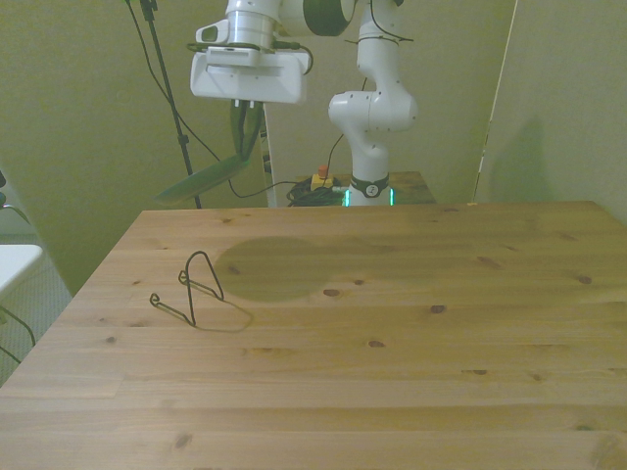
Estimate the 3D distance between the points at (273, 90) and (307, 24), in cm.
13.6
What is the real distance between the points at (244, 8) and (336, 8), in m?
0.15
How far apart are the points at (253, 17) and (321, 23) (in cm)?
11.5
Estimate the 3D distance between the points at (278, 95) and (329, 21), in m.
0.15
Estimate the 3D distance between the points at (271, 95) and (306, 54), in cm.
8.4
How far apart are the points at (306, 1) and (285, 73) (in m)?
0.13
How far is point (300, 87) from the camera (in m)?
0.60
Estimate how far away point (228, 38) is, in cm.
59.5
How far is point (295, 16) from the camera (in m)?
0.64
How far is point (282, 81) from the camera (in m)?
0.61
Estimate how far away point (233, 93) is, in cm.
63.3
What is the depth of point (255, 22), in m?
0.58
